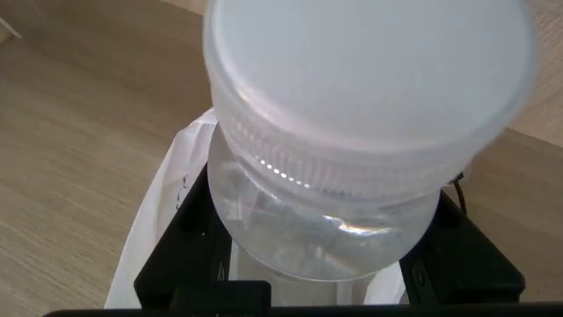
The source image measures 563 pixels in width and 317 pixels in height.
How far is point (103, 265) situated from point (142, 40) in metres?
0.274

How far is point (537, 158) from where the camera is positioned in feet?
1.062

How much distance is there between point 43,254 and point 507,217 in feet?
1.550

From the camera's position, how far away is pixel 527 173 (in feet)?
1.047

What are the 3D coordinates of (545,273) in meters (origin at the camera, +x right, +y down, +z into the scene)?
(0.267, 0.117, 0.283)

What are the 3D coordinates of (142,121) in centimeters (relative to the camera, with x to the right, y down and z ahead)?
(-15.7, -4.0, 32.8)

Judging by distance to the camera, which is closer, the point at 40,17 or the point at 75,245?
the point at 75,245

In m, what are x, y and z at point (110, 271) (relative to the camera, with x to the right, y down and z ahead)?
(-0.159, 0.109, 0.268)

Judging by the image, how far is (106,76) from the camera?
1.147 feet

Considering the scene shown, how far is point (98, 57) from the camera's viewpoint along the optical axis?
359mm

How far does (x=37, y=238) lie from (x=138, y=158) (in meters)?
0.119

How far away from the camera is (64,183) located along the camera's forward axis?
0.979ft

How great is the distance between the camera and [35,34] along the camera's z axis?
370 mm

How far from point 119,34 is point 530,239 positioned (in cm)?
53.9

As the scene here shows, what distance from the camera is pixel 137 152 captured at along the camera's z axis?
0.313 m

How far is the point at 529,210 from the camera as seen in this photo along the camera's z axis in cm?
30.5

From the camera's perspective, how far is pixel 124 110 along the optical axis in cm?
33.2

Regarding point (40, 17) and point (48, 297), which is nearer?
point (48, 297)

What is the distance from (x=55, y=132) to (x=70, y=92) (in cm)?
5.3

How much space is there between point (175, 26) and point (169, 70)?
0.069 m

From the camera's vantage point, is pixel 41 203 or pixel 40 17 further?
pixel 40 17
